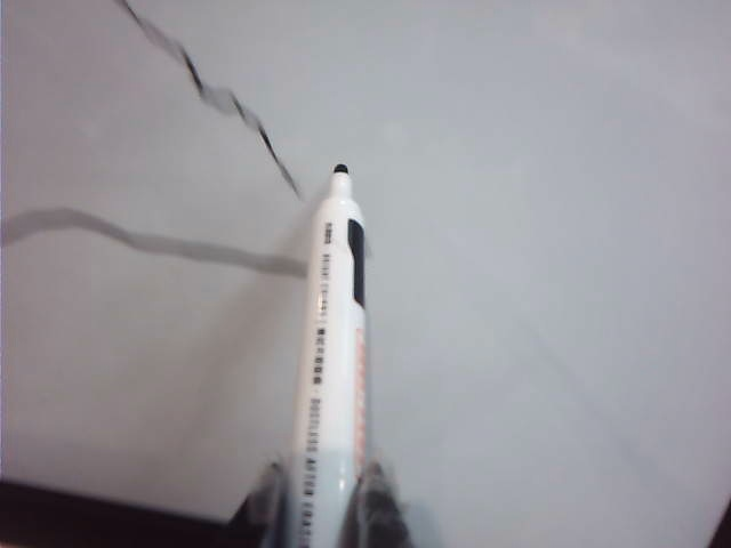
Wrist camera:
whats closer to the camera point (234, 119) or point (64, 195)
a: point (64, 195)
b: point (234, 119)
b
How far does point (667, 475) lie from the point of view of this shot?
a: 23 centimeters
b: 14 centimeters
a
I need the actual distance from point (667, 475) to point (279, 384), not the on-screen one.
a: 83 centimeters
b: 38 centimeters
c: 18 centimeters
c
Length of the straight line joining point (64, 195) and point (701, 445)?
a: 28 centimeters
b: 15 centimeters
a
